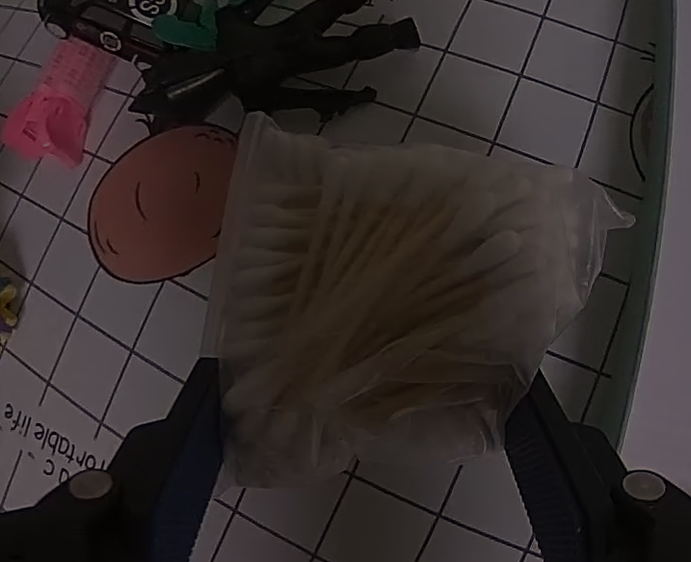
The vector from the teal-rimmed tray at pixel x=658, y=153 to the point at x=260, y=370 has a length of 133 millimeters.
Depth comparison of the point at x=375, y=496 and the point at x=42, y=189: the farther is the point at x=42, y=189.
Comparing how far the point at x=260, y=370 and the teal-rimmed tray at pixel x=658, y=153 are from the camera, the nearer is the point at x=260, y=370.
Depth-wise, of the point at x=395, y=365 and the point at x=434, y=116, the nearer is the point at x=395, y=365.
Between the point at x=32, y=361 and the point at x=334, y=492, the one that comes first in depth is the point at x=334, y=492.
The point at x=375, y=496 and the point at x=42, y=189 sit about 180 millimeters from each other.
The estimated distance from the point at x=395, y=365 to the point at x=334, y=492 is 90 millimeters.
